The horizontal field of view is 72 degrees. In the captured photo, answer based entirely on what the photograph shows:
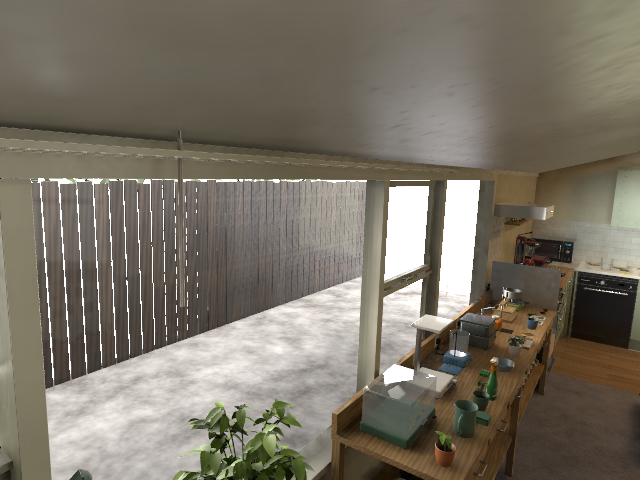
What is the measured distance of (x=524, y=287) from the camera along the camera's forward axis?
4086 millimetres

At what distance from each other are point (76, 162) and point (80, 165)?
0.011 meters

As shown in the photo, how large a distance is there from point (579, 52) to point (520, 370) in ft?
7.086

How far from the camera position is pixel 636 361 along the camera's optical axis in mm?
4878

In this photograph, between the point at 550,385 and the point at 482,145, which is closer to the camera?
the point at 482,145

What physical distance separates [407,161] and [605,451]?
269.7 cm

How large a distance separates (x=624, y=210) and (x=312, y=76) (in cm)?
564.7

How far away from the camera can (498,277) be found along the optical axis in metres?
4.210

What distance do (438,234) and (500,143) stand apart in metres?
0.819

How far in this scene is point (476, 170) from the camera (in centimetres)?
354.0

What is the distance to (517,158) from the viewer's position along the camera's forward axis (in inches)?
135.14

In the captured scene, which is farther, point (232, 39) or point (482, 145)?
point (482, 145)

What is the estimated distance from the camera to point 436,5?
0.701 meters

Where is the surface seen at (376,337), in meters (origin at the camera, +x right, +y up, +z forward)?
(0.307, -0.530, 2.381)

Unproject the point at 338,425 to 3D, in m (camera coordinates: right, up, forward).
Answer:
(0.084, -0.843, 1.992)

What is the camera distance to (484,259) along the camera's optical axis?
13.802 ft

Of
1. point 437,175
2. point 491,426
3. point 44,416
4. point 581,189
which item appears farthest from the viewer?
point 581,189

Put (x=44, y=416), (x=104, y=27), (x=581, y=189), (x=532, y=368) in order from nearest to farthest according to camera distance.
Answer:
(x=104, y=27), (x=44, y=416), (x=532, y=368), (x=581, y=189)

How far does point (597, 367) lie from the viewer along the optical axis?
4689 mm

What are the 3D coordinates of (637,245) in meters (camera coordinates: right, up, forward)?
(3.963, -0.069, 5.471)

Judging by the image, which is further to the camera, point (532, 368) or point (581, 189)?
point (581, 189)

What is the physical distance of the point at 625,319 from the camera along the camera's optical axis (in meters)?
5.134

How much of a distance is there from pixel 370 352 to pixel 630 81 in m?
1.672
